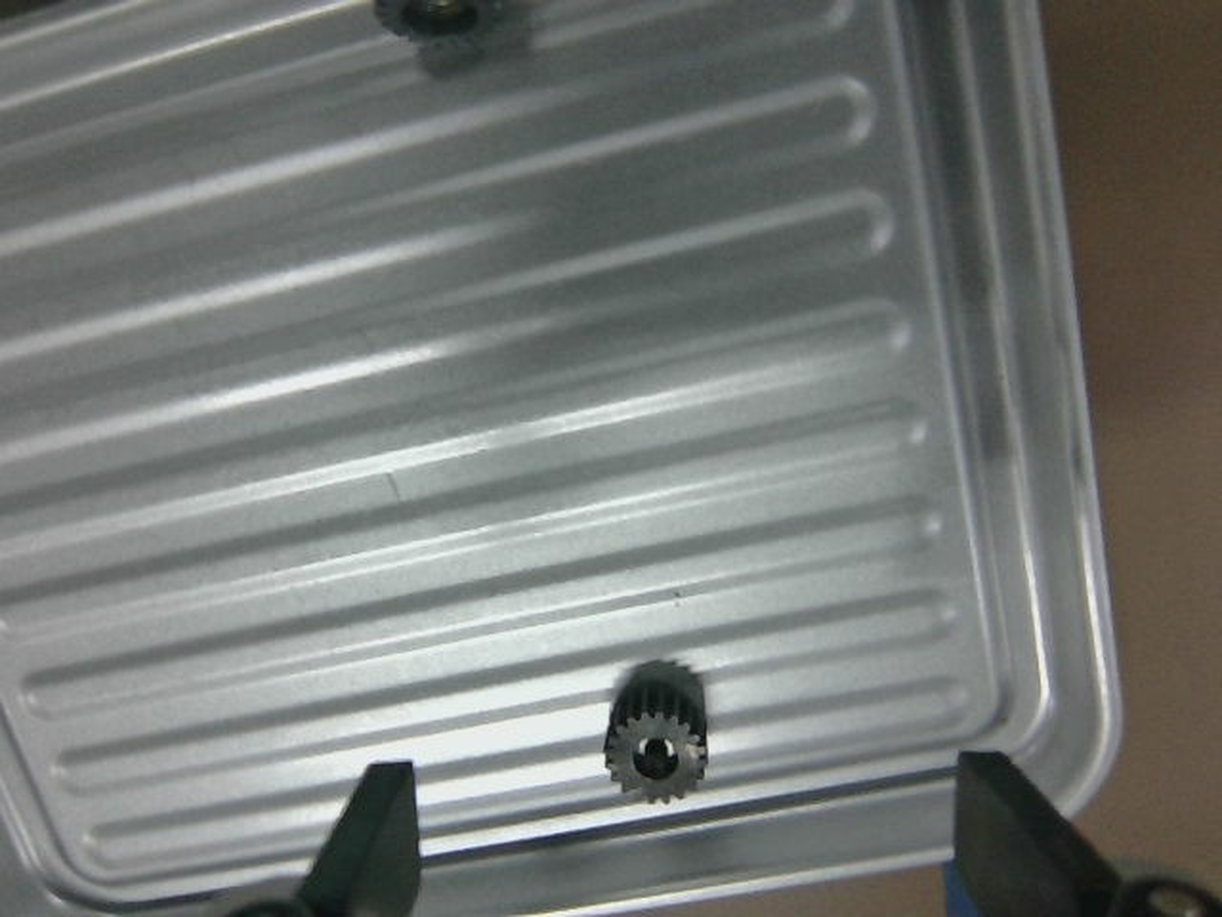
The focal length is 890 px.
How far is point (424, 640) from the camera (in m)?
0.192
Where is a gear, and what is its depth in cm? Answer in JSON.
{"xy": [655, 746], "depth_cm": 18.6}
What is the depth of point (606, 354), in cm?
17.5
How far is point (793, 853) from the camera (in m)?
0.193
